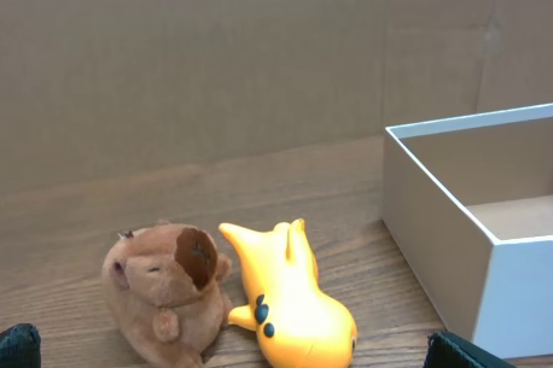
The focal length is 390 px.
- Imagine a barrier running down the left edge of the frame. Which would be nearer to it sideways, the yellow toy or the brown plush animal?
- The brown plush animal.
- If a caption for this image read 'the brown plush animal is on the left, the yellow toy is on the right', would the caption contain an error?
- No.
